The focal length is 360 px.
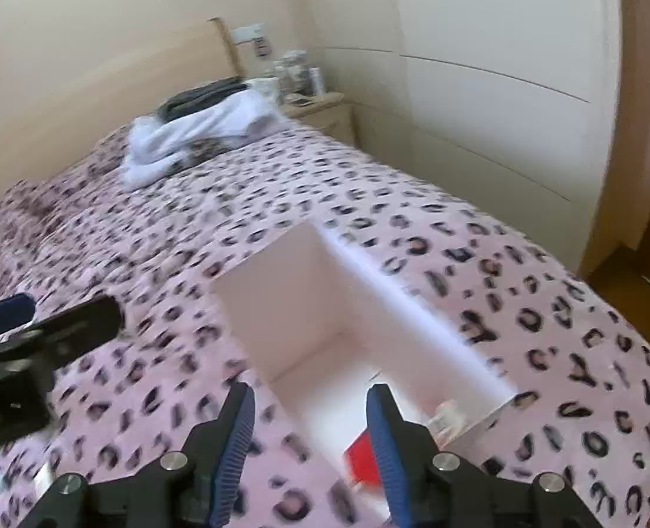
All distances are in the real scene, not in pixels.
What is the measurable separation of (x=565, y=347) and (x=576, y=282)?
135 millimetres

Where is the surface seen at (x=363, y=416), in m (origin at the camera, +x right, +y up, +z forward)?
(0.040, -0.154, 0.343)

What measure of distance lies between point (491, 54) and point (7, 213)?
1.68m

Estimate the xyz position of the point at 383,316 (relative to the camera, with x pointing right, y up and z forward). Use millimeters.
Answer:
(45, -40, 274)

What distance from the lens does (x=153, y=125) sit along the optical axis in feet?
3.19

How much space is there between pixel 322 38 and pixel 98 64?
3.773ft

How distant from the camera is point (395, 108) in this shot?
1419 mm

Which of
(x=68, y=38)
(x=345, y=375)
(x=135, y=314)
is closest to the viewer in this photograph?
(x=345, y=375)

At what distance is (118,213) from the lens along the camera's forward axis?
88.3 centimetres

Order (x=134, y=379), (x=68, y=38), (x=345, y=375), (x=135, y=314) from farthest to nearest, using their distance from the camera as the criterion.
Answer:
(x=68, y=38), (x=135, y=314), (x=134, y=379), (x=345, y=375)

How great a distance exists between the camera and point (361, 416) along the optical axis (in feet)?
1.12

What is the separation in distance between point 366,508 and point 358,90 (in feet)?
5.58

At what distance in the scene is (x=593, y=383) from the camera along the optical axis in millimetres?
316

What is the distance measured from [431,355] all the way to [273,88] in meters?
1.28

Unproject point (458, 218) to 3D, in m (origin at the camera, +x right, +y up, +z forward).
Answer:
(0.209, 0.074, 0.539)

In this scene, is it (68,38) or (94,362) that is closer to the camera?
(94,362)

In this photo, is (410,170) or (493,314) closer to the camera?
(493,314)

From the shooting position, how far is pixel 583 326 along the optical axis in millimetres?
376

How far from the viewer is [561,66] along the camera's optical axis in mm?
663

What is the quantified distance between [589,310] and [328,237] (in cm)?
38.2

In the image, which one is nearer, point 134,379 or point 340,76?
point 134,379

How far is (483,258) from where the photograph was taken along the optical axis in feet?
1.53

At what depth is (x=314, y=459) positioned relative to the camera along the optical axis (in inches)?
12.68
